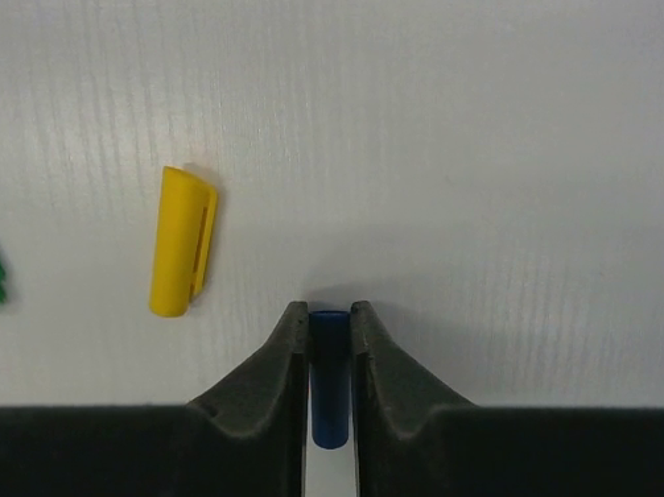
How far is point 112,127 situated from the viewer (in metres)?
0.14

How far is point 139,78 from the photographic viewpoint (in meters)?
0.14

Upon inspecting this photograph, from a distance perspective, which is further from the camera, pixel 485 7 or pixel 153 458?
pixel 485 7

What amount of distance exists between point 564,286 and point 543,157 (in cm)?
3.7

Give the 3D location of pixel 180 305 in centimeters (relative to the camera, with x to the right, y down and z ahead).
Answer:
(-4.3, 1.6, 14.7)

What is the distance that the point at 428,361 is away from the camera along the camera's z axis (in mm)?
152

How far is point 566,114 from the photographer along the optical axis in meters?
0.13

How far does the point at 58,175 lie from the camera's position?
14.7 centimetres

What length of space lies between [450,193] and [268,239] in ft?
0.17

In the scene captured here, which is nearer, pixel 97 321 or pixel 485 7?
pixel 485 7

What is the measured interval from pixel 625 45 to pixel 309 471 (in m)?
0.15

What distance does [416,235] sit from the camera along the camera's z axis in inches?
5.62

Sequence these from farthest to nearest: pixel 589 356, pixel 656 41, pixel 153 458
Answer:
pixel 589 356 → pixel 656 41 → pixel 153 458

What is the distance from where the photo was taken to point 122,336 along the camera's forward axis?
0.16 metres

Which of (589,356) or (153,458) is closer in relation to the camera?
(153,458)

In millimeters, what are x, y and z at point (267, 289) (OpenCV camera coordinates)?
(-19, 12, 150)

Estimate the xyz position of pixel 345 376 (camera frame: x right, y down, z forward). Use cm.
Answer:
(0.4, 3.5, 14.2)

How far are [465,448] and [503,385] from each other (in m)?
0.13

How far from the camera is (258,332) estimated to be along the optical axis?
0.506ft

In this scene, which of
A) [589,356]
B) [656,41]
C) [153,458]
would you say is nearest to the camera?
[153,458]

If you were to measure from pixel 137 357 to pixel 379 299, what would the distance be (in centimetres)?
7.7

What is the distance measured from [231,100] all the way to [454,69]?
0.06 m

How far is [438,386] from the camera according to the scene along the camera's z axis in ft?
0.28
